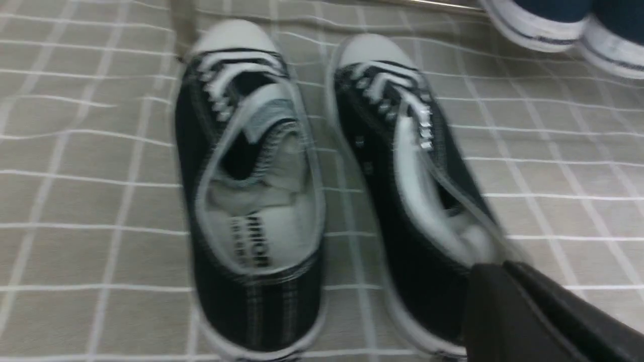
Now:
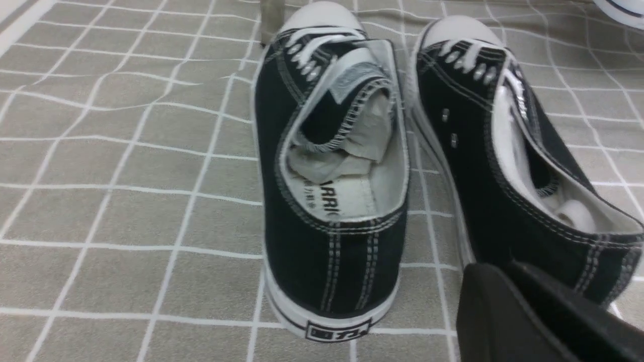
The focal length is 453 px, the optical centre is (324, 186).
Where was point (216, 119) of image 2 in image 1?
[135, 145]
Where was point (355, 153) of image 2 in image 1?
[276, 184]
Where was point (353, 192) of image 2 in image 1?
[278, 221]
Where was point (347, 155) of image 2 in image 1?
[268, 185]
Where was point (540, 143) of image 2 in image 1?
[444, 171]
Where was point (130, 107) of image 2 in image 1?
[44, 135]
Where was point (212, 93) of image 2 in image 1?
[130, 116]
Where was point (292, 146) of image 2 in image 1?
[213, 181]
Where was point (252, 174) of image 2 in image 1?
[177, 202]
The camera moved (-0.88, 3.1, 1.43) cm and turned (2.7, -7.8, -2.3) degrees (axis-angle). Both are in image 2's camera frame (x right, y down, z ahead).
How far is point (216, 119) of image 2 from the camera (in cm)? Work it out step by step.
In image 1: (135, 145)
Lens distortion: small
Without the rotation = (135, 145) rotated by (-2.7, 7.8, 2.3) degrees = (206, 162)
Disparity in y = 162 − 119 = 43 px
Pixels from centre = 162 − 186 = -24 px
Depth = (focal length × move down − pixels from centre × move ahead) / disparity = (453 × 3.1 − (-24) × 1.43) / 43 = (1404.3 − (-34.32)) / 43 = 1438.62 / 43 = 33.5 cm
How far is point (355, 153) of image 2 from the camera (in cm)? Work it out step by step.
In image 1: (276, 184)
Lens distortion: small
Without the rotation = (276, 184) rotated by (-2.7, 7.8, 2.3) degrees = (338, 205)
Disparity in y = 205 − 153 = 52 px
Pixels from centre = 205 − 186 = 19 px
Depth = (focal length × move down − pixels from centre × move ahead) / disparity = (453 × 3.1 − 19 × 1.43) / 52 = (1404.3 − 27.17) / 52 = 1377.13 / 52 = 26.5 cm
